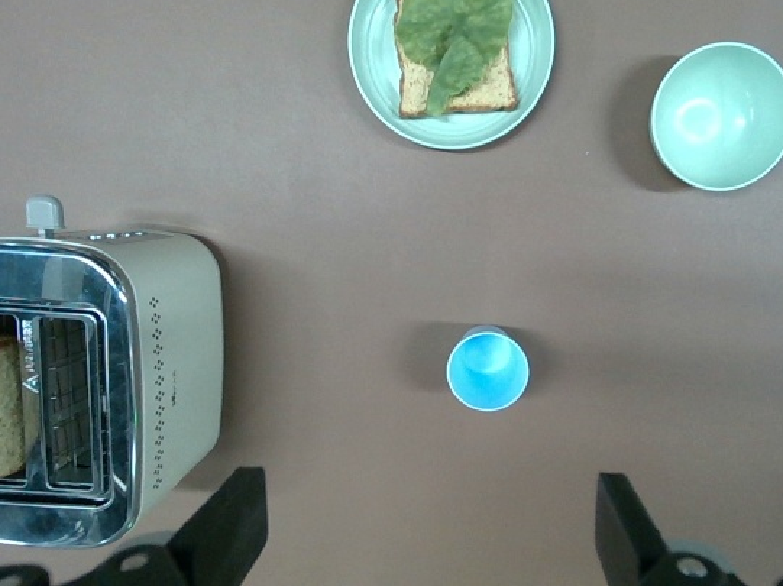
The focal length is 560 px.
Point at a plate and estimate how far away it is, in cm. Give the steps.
Pixel: (371, 47)
Endpoints: (349, 44), (553, 44)
Apparent span = 553 - 349 = 204 px
True span ~ 19.9 cm
Depth = focal length * true span / apparent span = 560 * 19.9 / 204 = 54.6 cm
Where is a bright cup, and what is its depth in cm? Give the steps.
Pixel: (487, 365)
Endpoints: (459, 399), (515, 343)
Apparent span = sqrt((515 - 459)**2 + (399 - 343)**2) = 79 px
True span ~ 8.4 cm
Depth = focal length * true span / apparent span = 560 * 8.4 / 79 = 59.5 cm
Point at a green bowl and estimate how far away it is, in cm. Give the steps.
Pixel: (721, 119)
Endpoints: (722, 42), (722, 190)
Apparent span = 190 - 42 = 148 px
True span ~ 13.7 cm
Depth = focal length * true span / apparent span = 560 * 13.7 / 148 = 51.8 cm
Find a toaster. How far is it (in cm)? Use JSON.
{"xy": [110, 313], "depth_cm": 42.2}
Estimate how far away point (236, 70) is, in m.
0.565
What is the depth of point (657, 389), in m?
0.619
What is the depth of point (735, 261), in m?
0.597
